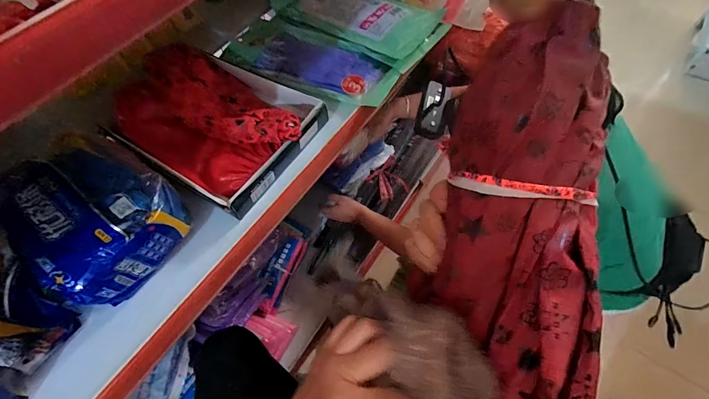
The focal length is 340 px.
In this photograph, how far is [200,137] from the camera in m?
0.59

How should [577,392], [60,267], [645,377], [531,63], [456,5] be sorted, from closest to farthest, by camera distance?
[577,392] < [531,63] < [60,267] < [456,5] < [645,377]

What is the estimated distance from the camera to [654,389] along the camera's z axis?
2.907 feet

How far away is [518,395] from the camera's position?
8.57 inches

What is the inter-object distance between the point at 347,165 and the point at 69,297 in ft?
2.19

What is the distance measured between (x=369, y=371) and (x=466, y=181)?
15.4 centimetres

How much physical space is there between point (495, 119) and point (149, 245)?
438 mm

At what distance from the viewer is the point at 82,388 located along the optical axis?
0.43 meters

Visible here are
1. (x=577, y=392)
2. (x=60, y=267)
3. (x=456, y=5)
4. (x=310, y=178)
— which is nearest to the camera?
(x=577, y=392)

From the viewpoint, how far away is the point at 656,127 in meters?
1.78

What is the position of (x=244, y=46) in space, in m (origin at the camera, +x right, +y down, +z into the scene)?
(-0.242, -0.338, 0.754)

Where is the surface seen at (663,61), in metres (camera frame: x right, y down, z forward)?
(1.583, -0.705, 1.770)

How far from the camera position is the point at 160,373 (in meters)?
0.67

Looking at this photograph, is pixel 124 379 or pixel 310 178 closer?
pixel 124 379

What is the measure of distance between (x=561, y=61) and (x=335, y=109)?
0.46 meters

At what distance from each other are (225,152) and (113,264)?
242mm

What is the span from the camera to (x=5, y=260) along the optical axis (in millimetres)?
408

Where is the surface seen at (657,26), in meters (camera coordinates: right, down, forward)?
(1.496, -0.853, 1.706)

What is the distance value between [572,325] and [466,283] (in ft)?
0.22

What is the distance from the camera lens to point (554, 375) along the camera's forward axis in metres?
0.20

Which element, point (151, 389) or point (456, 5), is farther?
point (456, 5)

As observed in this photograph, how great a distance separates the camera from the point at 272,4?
816 mm
